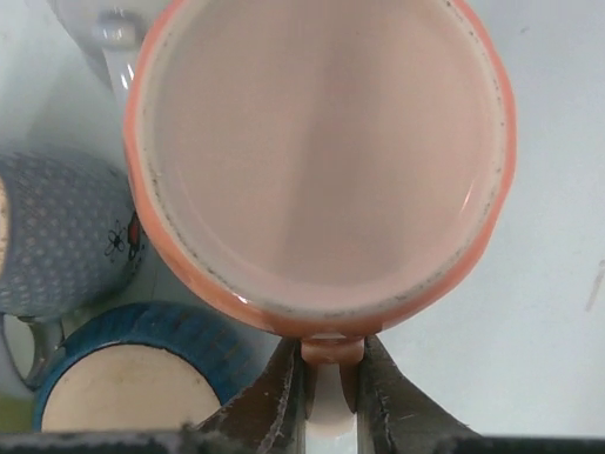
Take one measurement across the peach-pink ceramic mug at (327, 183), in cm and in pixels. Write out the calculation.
Actual size ≈ 7.2 cm
Opposite edges: (132, 183), (510, 183)
Size in the image = 510 − 132 = 378 px
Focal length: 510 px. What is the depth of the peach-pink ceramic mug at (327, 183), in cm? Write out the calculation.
Distance = focal length × actual size ÷ size in the image = 510 × 7.2 ÷ 378 = 9.7 cm
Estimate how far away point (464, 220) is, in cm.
9.7
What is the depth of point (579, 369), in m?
0.246
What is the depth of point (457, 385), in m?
0.242
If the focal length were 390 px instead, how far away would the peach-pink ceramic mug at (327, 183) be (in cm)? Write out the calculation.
Distance = focal length × actual size ÷ size in the image = 390 × 7.2 ÷ 378 = 7.4 cm
